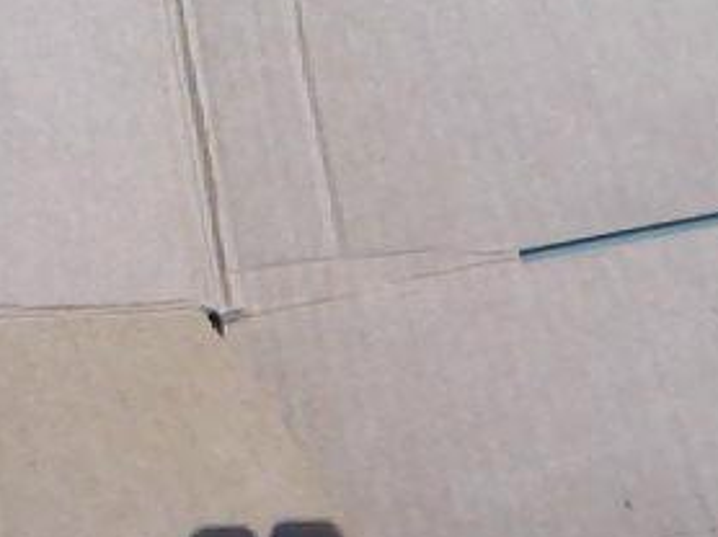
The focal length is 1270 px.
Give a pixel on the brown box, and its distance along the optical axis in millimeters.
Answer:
(523, 14), 273 millimeters

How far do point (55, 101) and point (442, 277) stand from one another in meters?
0.087

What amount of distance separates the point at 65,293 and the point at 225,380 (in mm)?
35

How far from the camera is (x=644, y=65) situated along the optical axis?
26.7 cm

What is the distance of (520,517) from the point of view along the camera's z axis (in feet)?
0.763

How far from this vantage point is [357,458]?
0.237m

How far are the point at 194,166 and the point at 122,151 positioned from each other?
15 mm

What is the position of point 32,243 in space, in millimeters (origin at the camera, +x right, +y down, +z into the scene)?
(-63, -5, 242)

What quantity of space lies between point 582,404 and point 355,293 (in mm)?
47

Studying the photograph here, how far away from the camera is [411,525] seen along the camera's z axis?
9.14 inches

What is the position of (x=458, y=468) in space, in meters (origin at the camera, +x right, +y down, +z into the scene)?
(0.018, 0.037, 0.236)

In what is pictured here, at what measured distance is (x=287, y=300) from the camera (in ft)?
0.818

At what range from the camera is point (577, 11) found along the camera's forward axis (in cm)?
27.3

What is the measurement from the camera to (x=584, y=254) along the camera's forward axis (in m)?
0.252

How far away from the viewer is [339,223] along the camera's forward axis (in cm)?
25.6
